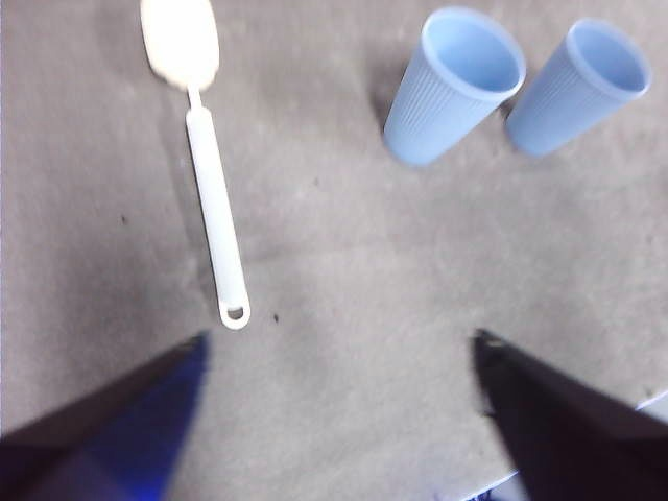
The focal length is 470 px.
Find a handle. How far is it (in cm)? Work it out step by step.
Location: (223, 249)
Endpoints: (204, 218), (230, 213)
Size in pixels = √((230 − 204)² + (218 − 213)²) = 26 px
Actual size ≈ 1.9 cm
Depth = focal length × actual size / size in pixels = 470 × 1.9 / 26 = 34.3 cm
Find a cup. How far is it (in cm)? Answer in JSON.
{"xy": [467, 67], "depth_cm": 38.7}
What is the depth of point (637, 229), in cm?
48.2
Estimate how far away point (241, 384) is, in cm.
30.3
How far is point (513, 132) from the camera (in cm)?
47.0
